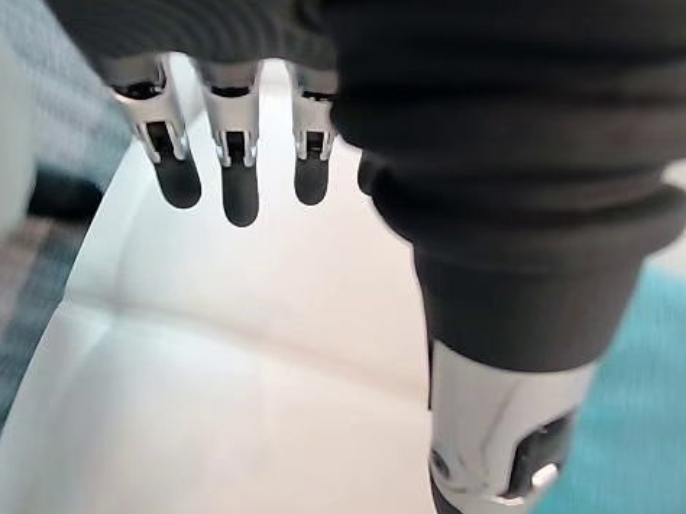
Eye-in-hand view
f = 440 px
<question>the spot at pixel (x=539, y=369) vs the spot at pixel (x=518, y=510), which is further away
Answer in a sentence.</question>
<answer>Between the spot at pixel (x=539, y=369) and the spot at pixel (x=518, y=510), the one lying at greater depth is the spot at pixel (x=518, y=510).</answer>
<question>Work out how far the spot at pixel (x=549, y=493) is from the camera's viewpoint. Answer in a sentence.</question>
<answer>Measured from the camera, the spot at pixel (x=549, y=493) is 35.3 centimeters away.</answer>
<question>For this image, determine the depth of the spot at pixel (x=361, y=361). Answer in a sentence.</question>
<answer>The spot at pixel (x=361, y=361) appears at a camera distance of 26.3 centimeters.</answer>
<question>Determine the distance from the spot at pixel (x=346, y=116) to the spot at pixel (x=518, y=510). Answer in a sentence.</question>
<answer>The distance from the spot at pixel (x=346, y=116) to the spot at pixel (x=518, y=510) is 9.0 centimeters.</answer>
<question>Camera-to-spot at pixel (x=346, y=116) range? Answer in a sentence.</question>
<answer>The estimated depth of the spot at pixel (x=346, y=116) from the camera is 6.9 centimeters.</answer>
